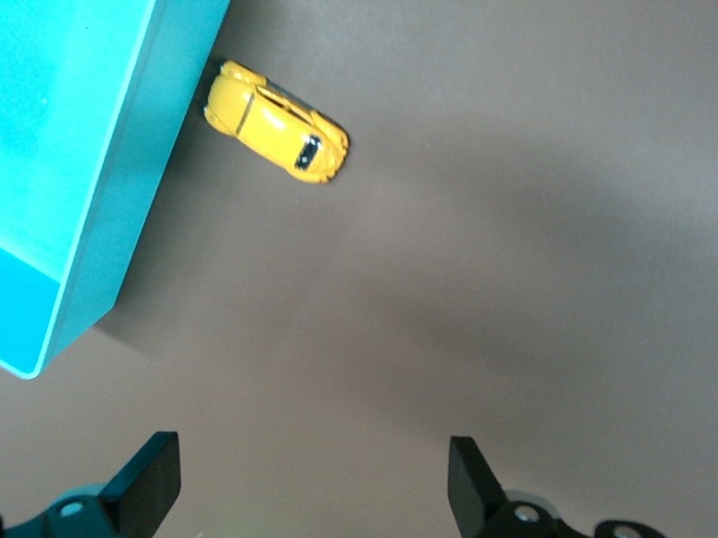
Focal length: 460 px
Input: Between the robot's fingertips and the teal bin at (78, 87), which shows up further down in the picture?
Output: The robot's fingertips
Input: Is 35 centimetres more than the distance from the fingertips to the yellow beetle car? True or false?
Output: True
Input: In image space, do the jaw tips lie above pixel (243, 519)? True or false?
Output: True
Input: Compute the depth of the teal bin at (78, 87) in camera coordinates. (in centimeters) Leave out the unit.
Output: 35.8
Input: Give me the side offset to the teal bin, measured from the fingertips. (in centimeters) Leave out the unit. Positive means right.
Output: -20.0
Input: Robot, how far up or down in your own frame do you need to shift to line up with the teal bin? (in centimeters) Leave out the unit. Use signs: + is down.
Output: -20.3
